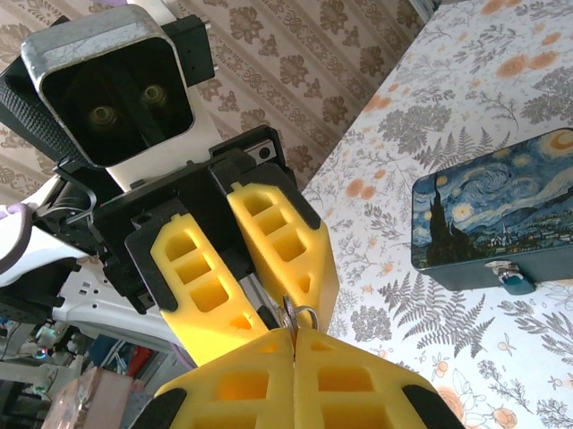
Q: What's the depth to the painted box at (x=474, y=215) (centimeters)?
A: approximately 36.5 cm
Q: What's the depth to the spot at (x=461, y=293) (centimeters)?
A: approximately 41.2 cm
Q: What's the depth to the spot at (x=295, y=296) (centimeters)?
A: approximately 10.9 cm
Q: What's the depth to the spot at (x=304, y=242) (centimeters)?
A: approximately 12.2 cm
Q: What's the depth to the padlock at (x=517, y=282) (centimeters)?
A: approximately 35.3 cm
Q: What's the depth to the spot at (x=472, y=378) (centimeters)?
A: approximately 36.1 cm
